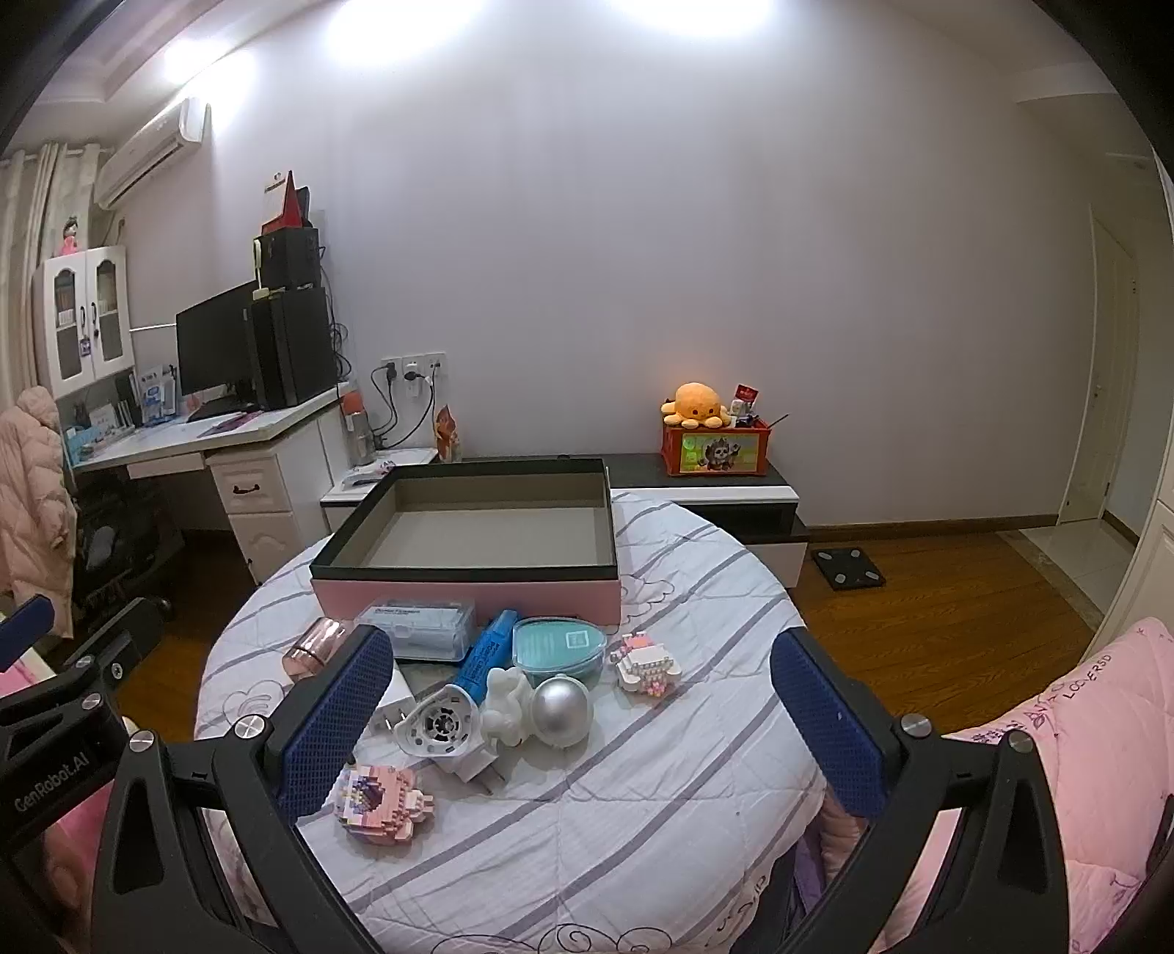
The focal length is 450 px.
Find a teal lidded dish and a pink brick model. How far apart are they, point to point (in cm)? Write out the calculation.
Teal lidded dish: at (558, 649), depth: about 31.6 cm
Pink brick model: at (382, 800), depth: about 20.2 cm
Offset in the image plane: about 11.9 cm
Depth offset = 31.6 - 20.2 = 11.4 cm
Straight-line distance = sqrt(offset in the image plane^2 + depth offset^2) = sqrt(11.9^2 + 11.4^2) = 16.5 cm
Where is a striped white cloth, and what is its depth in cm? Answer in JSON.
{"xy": [610, 808], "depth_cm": 22.2}
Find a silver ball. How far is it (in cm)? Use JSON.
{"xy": [562, 708], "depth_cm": 26.0}
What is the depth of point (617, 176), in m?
1.18
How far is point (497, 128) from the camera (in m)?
1.09
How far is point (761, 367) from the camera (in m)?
1.45
